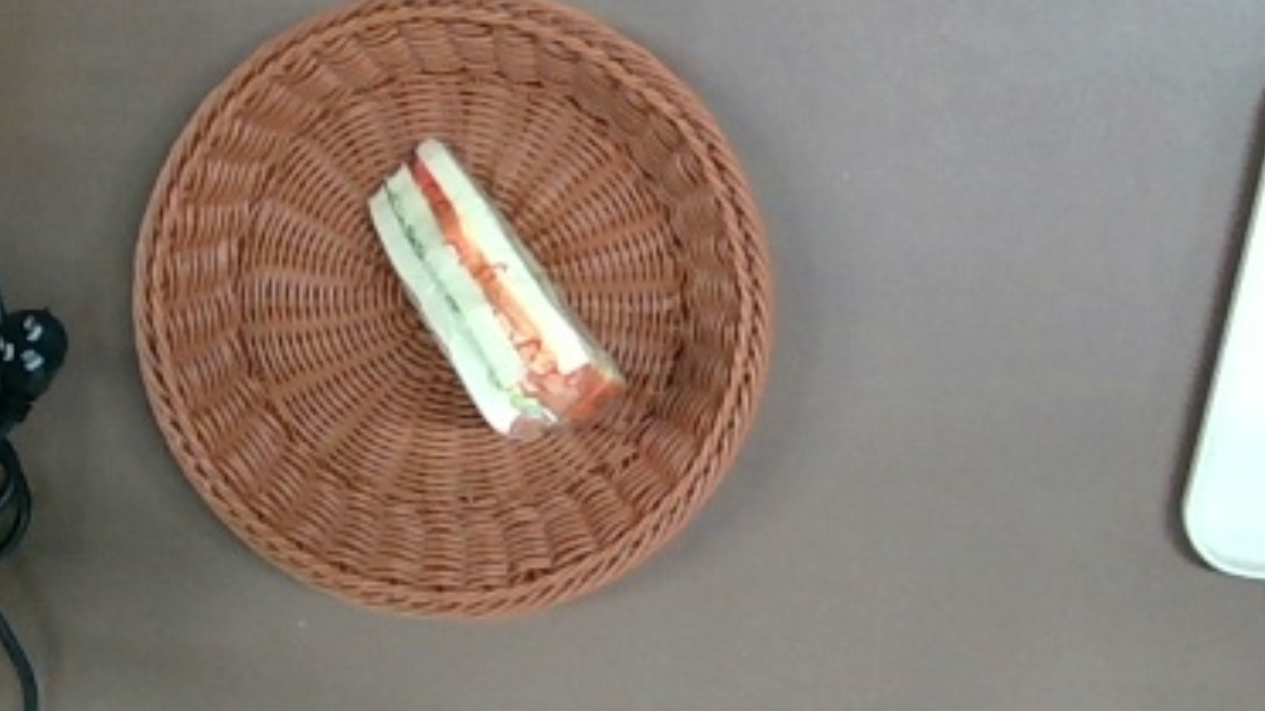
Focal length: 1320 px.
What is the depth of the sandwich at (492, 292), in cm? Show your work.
True size ≈ 5.2 cm
Edges: (434, 336), (532, 262)
Size in pixels = sqrt((532 - 434)^2 + (336 - 262)^2) = 123 px
Depth = focal length * true size / size in pixels = 1320 * 5.2 / 123 = 55.8 cm
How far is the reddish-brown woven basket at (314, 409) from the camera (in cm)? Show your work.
True size ≈ 29.0 cm
Edges: (137, 302), (770, 302)
Size in pixels = 770 - 137 = 633 px
Depth = focal length * true size / size in pixels = 1320 * 29.0 / 633 = 60.5 cm
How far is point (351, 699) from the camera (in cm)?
68.4
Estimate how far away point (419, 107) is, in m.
0.631
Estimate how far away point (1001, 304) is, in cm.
65.6
